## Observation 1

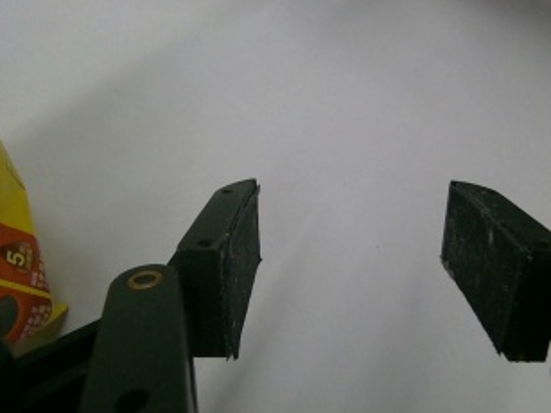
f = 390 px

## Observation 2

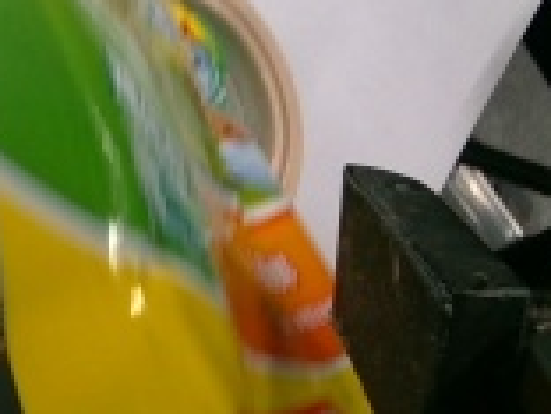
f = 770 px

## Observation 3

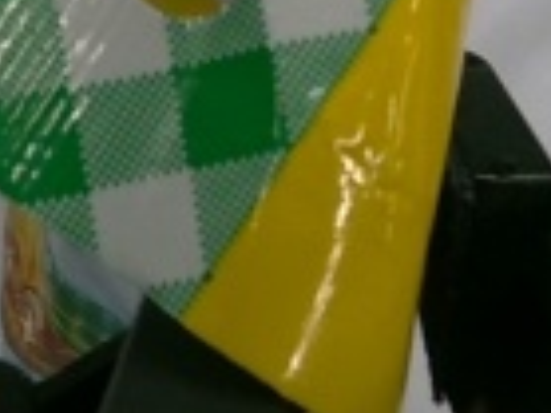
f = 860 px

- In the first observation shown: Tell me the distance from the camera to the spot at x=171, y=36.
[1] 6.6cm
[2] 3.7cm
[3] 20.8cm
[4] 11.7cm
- 3
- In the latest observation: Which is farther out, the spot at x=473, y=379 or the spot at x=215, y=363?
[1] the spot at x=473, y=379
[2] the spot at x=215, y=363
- 1
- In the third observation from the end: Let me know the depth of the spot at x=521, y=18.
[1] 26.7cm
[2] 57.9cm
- 1
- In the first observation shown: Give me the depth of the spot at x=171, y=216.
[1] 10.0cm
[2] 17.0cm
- 2
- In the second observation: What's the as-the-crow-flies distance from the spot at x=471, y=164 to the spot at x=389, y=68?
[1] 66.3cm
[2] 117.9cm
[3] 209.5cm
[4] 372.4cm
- 2
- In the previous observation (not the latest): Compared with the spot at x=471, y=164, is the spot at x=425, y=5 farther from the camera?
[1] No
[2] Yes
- 1
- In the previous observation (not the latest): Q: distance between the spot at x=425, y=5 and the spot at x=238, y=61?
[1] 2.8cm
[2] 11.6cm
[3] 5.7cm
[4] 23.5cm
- 4
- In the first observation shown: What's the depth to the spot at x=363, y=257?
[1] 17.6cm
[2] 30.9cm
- 1
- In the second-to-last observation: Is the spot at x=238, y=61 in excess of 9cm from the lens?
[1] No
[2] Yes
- 2
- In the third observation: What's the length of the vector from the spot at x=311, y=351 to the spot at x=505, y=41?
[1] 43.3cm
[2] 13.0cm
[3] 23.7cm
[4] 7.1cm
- 3
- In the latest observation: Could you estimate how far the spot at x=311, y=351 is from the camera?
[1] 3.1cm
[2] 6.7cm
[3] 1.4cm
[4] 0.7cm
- 2
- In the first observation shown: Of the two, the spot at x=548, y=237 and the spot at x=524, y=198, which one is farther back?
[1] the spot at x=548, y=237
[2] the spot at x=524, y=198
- 2
